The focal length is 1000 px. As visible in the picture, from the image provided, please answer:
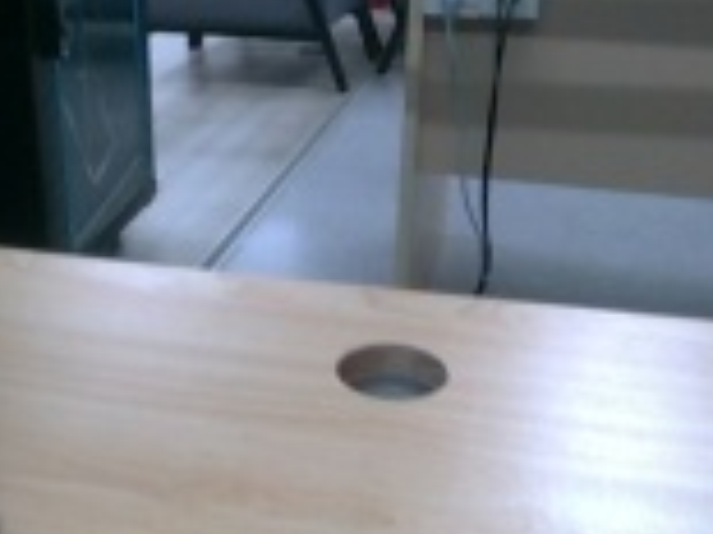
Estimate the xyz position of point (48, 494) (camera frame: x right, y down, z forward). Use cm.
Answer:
(-11.4, 8.5, 36.2)

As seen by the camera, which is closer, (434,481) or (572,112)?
(434,481)

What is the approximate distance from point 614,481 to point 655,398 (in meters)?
0.067

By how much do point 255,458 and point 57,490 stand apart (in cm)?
7.7

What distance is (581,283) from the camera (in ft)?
6.866

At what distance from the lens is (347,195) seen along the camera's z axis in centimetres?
251.5

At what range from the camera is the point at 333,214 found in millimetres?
2401

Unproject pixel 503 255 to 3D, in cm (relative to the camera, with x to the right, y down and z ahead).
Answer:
(30.8, -2.6, 221.0)

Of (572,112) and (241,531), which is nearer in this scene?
(241,531)

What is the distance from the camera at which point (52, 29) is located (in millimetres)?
1632

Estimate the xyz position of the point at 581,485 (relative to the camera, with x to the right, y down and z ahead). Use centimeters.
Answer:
(8.2, 8.1, 38.6)

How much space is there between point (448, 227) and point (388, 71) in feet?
5.424

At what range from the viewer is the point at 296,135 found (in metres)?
2.973

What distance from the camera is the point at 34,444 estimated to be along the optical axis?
389mm

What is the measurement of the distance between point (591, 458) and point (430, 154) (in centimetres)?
129.4

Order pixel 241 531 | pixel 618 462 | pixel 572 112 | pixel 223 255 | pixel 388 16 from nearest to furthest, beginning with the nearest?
pixel 241 531, pixel 618 462, pixel 572 112, pixel 223 255, pixel 388 16

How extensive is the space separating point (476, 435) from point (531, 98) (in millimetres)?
1260

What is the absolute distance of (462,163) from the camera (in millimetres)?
1660

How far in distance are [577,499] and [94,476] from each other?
0.178 m

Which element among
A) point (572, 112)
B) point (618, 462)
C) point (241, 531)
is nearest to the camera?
point (241, 531)

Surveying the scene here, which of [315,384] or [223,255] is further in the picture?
[223,255]

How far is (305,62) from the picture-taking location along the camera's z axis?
3.864 meters

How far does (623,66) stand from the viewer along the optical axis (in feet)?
5.146
